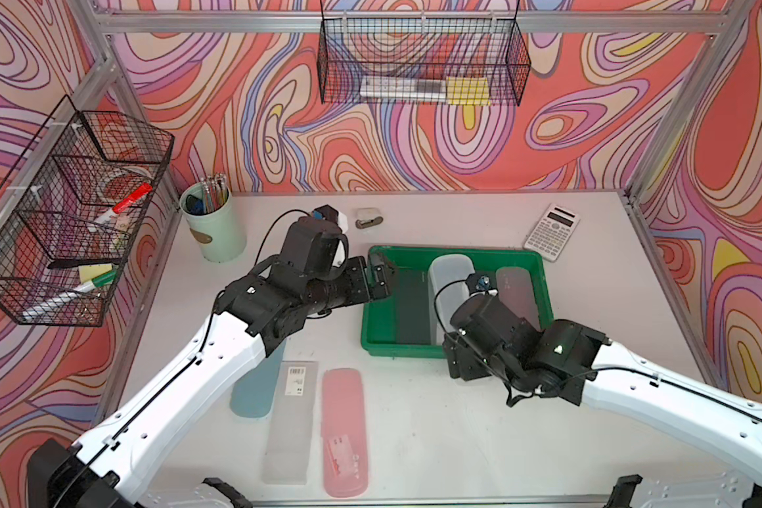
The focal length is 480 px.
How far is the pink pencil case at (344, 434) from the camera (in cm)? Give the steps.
Physical size ≈ 22.3 cm
Edges: (344, 368), (344, 499)
Size in the image = 499 - 368 = 131 px
Distance from the camera = focal length · physical size / size in the image = 480 · 22.3 / 131 = 81.7 cm
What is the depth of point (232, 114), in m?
1.095
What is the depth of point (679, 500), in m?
0.577
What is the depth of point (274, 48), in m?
0.982
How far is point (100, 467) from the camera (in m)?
0.405
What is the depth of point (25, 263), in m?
0.710
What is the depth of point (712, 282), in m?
0.984
